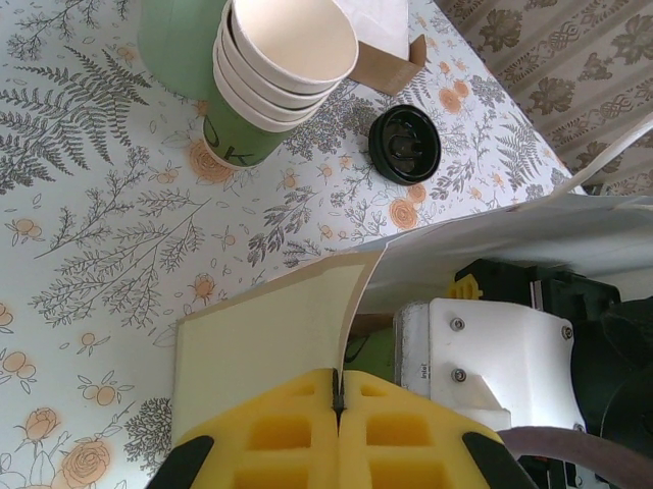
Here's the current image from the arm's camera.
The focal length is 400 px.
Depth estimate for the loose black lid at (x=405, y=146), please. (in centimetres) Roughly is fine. 47 centimetres
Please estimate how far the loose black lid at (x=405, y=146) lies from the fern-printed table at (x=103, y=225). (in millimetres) 325 millimetres
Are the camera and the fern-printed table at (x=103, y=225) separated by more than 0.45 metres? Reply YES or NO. NO
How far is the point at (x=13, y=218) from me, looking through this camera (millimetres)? 285 millimetres
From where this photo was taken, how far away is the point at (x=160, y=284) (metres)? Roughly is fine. 0.32 metres
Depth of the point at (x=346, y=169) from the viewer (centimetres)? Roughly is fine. 44 centimetres
